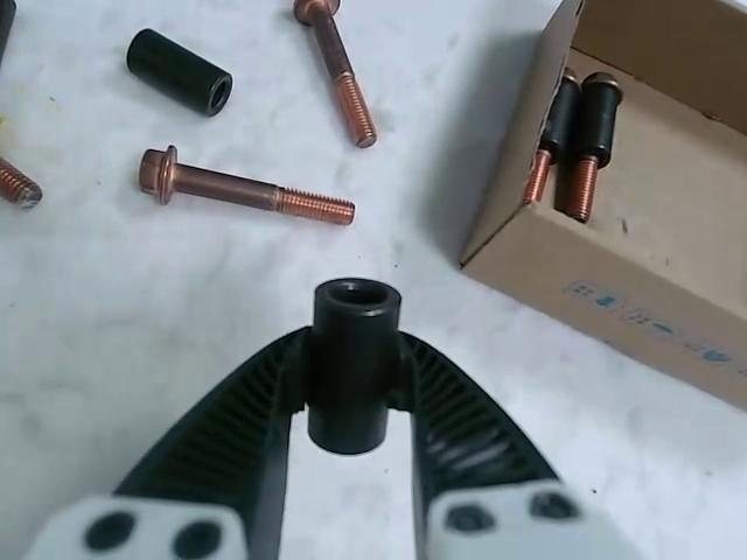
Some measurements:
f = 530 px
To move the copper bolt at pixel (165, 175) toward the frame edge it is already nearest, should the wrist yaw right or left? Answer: right
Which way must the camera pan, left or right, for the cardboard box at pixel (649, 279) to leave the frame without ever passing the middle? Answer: left
